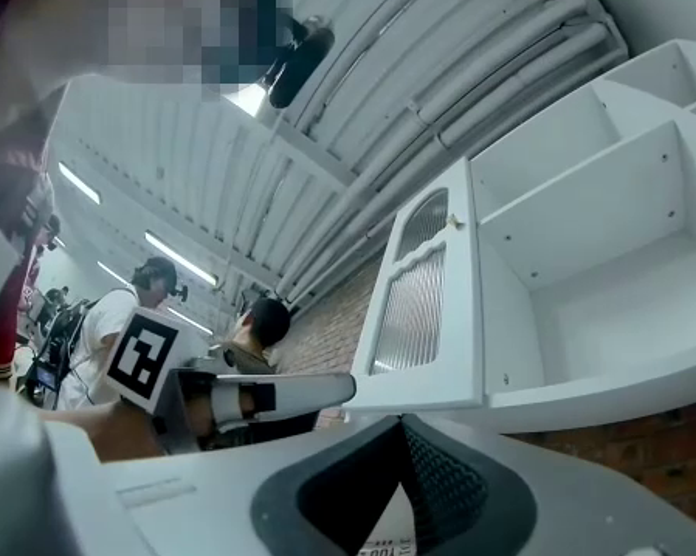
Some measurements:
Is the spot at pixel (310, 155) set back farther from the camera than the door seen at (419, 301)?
yes

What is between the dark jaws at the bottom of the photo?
Something pale with dark printing

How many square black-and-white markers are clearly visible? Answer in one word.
One

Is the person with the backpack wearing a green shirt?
No, the shirt is white

